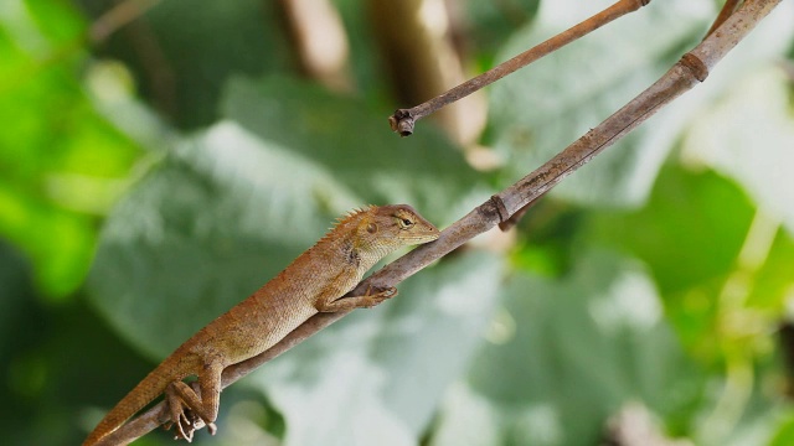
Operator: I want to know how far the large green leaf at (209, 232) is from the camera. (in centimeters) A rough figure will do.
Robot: 40 cm
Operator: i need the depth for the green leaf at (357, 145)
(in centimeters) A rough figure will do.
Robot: 42 cm
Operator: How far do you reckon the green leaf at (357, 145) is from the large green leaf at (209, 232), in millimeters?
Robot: 54 mm
